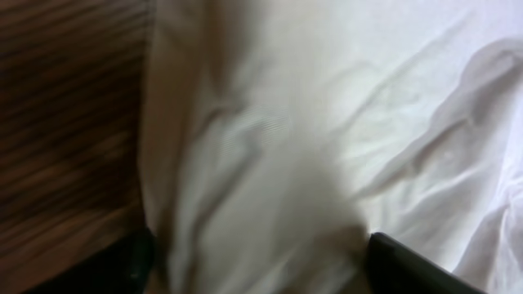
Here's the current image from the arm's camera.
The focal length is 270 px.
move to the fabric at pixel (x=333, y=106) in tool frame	right by 0.04 meters, up by 0.03 meters, forward by 0.06 meters
